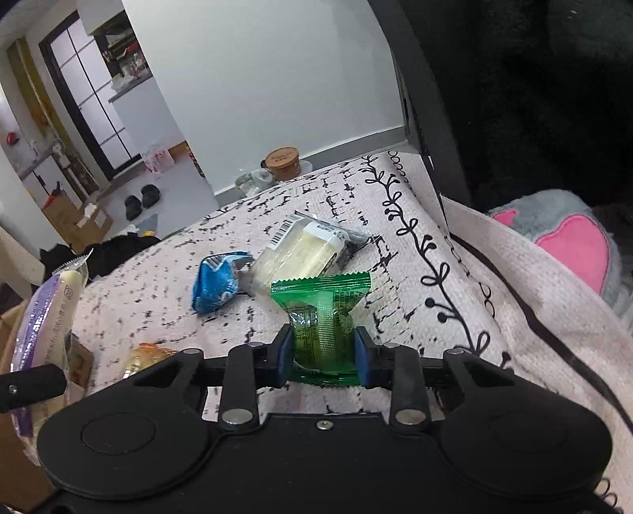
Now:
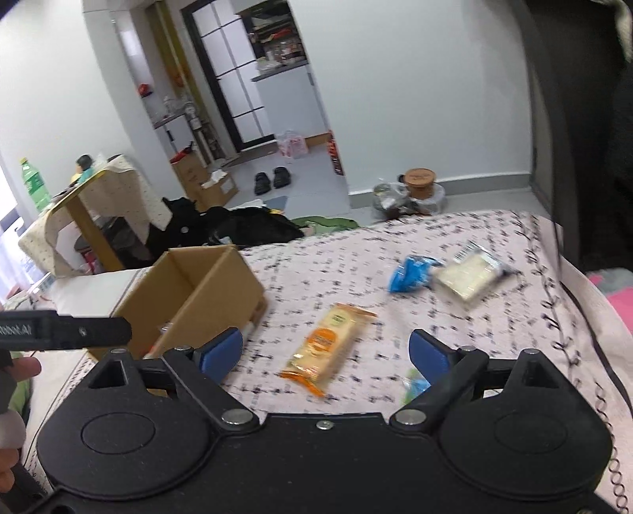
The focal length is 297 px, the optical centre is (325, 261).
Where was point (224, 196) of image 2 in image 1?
[100, 230]
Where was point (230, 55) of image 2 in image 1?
[88, 80]
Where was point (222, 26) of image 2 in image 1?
[78, 51]
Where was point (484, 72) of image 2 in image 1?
[336, 33]
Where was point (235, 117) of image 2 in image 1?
[102, 144]
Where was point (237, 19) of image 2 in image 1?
[92, 40]
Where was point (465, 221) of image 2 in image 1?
[296, 186]
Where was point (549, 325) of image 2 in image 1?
[441, 316]
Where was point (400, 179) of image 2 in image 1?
[262, 165]
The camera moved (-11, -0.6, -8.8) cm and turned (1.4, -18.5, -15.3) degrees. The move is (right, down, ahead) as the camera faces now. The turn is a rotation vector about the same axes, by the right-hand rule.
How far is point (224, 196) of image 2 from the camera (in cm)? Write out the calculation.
Match in image 1: (100, 230)
Lens distortion: too large to triangulate
Depth by eye ≈ 206.4 cm
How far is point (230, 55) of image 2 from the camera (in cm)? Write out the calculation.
Match in image 1: (88, 80)
Lens distortion: too large to triangulate
Depth by eye ≈ 250.1 cm
